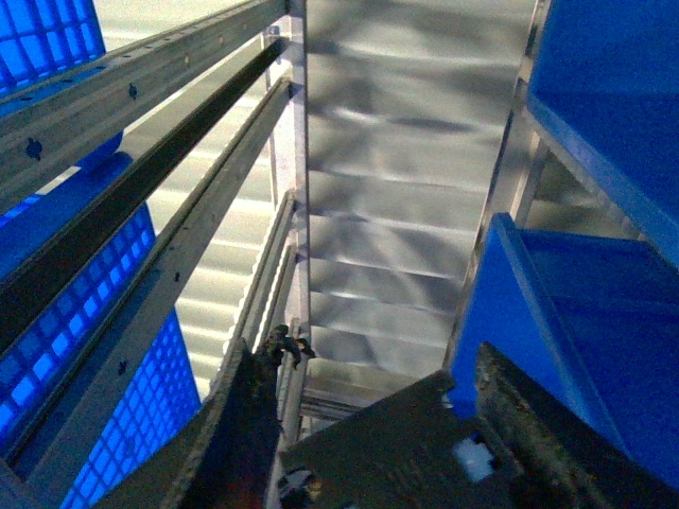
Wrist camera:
- dist pixel column 465, row 111 to the push-button switch @ column 393, row 457, in centimetres? Reply in plain English.
- Approximately 93 cm.
- So how much further back is pixel column 108, row 457 than the push-button switch @ column 393, row 457, then, in centimetres? Reply in plain English.
- About 27 cm further away.
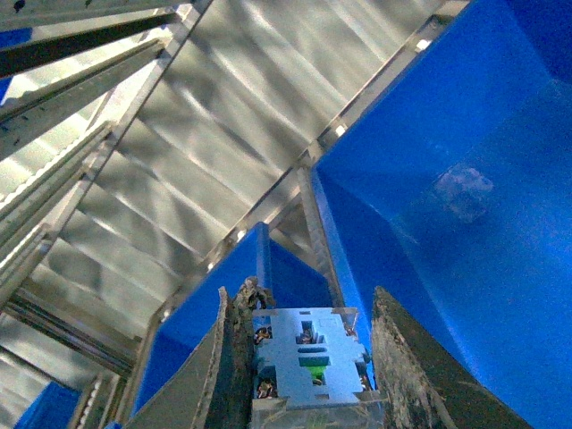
- dist the push-button switch @ column 305, row 365 to the blue box @ column 465, row 180, in centimetres? Reply in plain English.
- Approximately 53 cm.
- So how much further back is pixel column 264, row 129 than the blue box @ column 465, row 180, then, in centimetres? Reply in plain English.
- About 51 cm further away.
